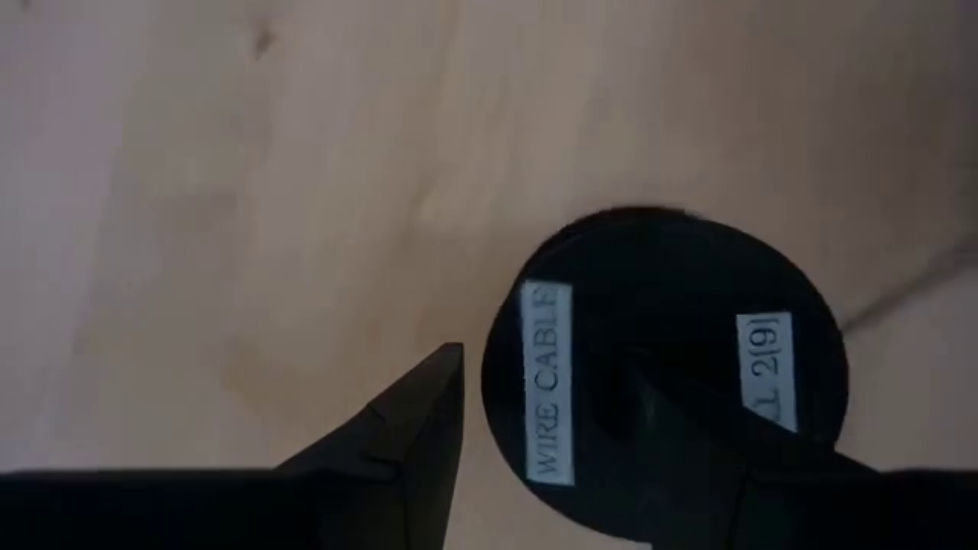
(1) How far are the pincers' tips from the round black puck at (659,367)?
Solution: 2.8 centimeters, roughly.
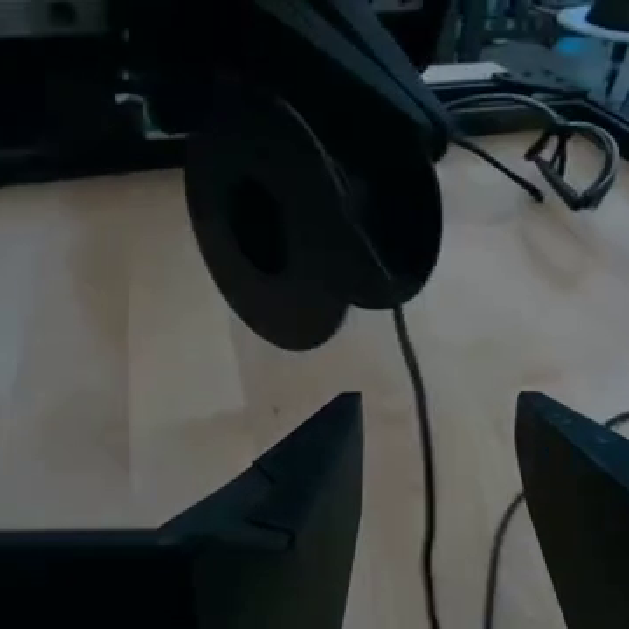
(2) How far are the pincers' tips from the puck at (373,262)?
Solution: 4.6 centimeters, roughly.
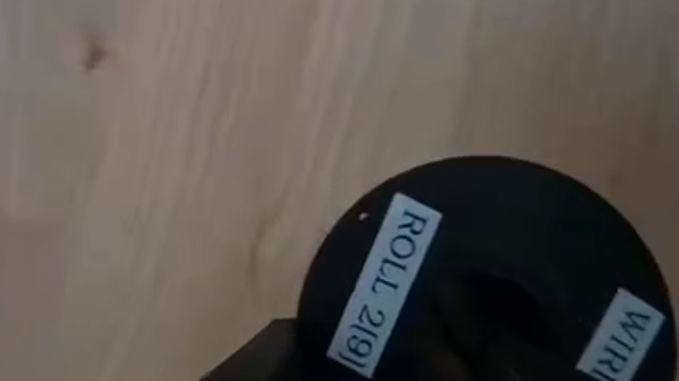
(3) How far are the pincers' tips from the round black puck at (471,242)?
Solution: 2.6 centimeters, roughly.
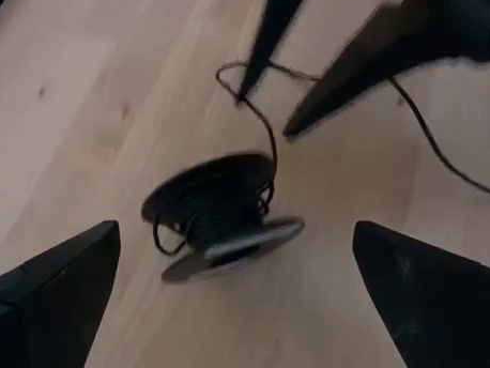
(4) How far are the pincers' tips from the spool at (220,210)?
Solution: 4.6 centimeters, roughly.
